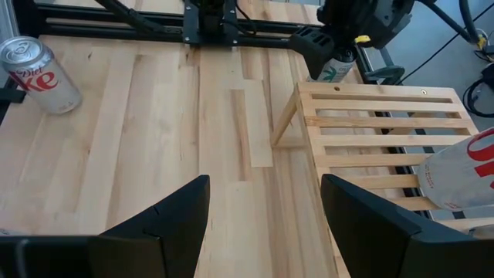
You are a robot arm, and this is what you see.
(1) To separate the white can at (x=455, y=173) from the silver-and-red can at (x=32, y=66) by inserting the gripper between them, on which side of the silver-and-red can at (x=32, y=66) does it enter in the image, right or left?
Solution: Right
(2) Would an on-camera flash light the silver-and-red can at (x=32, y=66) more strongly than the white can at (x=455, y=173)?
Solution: No
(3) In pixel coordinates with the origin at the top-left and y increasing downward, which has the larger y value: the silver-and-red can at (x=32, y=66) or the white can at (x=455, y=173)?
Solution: The white can
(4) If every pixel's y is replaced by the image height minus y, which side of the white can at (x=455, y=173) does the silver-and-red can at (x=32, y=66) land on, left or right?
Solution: Left
